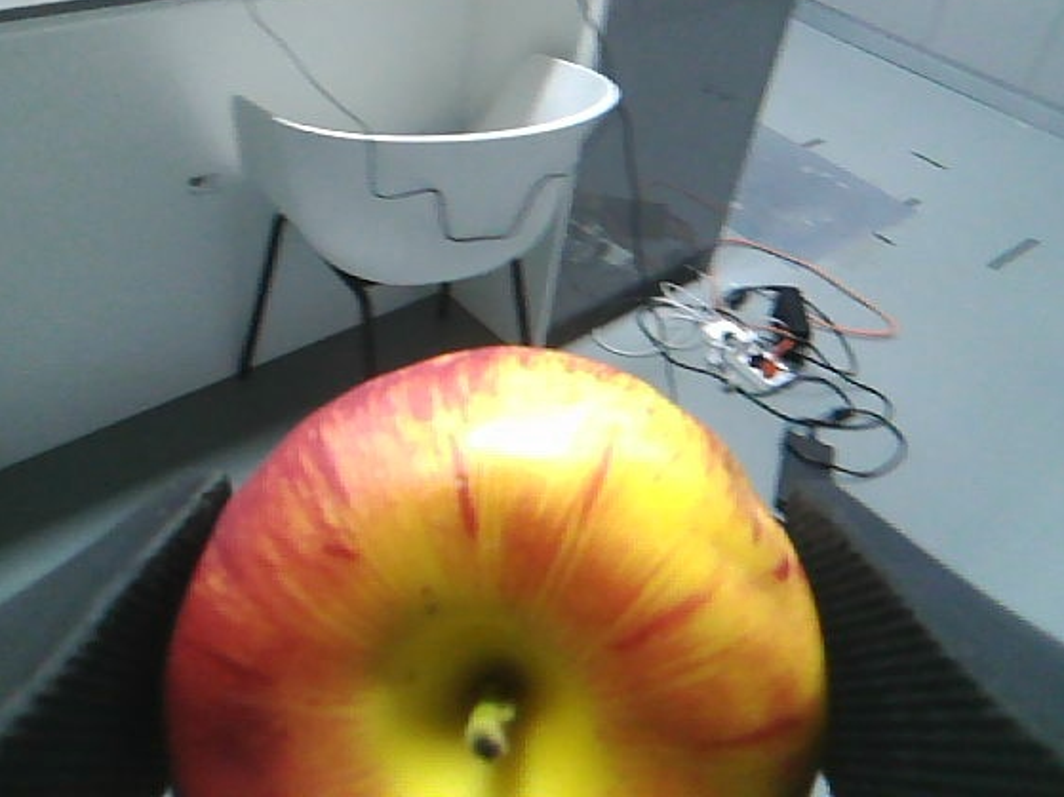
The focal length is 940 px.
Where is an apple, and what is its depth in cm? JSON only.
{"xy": [501, 579], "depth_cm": 9.3}
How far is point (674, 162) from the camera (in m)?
2.006
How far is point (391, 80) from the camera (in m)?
1.741
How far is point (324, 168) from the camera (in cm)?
124.8
